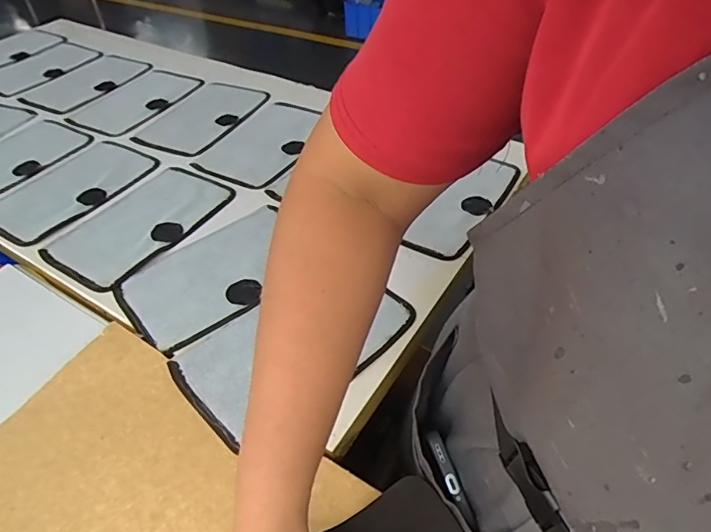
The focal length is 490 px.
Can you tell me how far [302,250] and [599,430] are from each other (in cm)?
17.0

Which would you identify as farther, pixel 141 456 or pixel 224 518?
pixel 141 456

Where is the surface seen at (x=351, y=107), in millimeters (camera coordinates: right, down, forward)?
(-2, -81, 250)

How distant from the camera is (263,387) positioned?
0.888 ft

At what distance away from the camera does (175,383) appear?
1.520ft

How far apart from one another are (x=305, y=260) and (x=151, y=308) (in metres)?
0.32

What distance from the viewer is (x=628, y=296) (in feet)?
0.47

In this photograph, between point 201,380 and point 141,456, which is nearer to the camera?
point 141,456

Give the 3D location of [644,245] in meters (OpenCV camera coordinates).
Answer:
(0.081, -0.006, 0.138)

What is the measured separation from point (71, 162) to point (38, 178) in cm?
5.0

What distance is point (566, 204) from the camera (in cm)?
16.3

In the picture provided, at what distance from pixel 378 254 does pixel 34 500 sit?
348 mm

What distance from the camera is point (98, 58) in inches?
38.95

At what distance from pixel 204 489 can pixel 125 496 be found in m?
0.06

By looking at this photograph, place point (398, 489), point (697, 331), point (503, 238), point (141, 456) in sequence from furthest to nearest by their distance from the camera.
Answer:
point (141, 456) → point (398, 489) → point (503, 238) → point (697, 331)

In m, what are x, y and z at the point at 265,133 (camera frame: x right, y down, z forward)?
(-0.142, -0.210, 0.776)

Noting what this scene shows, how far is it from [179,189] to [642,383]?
0.63m

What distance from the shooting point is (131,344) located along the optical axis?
1.601 feet

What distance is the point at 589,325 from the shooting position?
0.507 ft

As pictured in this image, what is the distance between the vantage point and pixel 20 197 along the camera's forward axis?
2.215 feet

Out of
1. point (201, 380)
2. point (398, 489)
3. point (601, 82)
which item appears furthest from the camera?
point (201, 380)

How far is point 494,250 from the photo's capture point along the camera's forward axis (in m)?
0.21

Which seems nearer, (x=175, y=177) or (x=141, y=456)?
(x=141, y=456)
